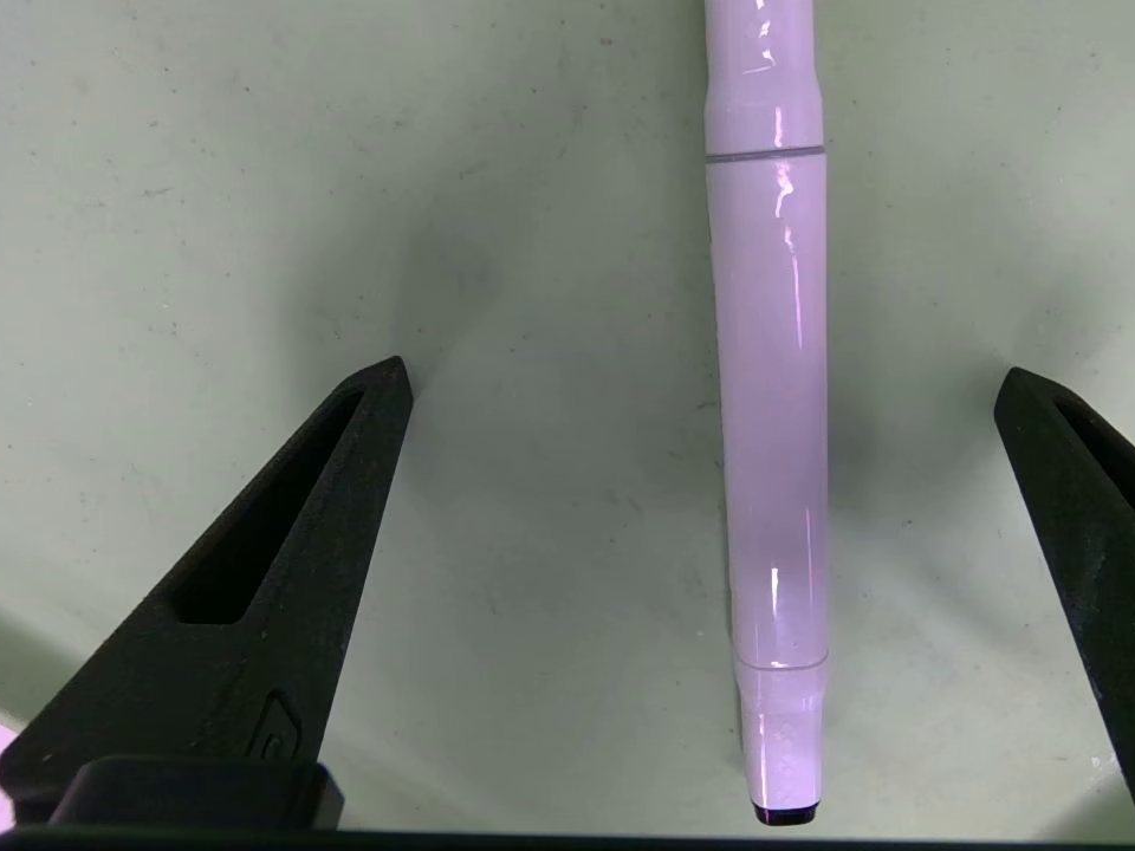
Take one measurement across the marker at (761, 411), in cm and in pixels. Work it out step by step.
Actual size ≈ 1.5 cm
Endpoints: (721, 412), (827, 411)
Size in the image = √((827 - 721)² + (412 - 411)²) = 106 px
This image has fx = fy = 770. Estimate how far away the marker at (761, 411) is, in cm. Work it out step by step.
Distance = focal length · actual size / size in the image = 770 · 1.5 / 106 = 10.9 cm
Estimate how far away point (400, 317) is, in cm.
10.7
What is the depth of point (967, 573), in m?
0.124
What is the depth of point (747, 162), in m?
0.092
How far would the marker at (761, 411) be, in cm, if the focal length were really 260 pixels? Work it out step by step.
Distance = focal length · actual size / size in the image = 260 · 1.5 / 106 = 3.7 cm
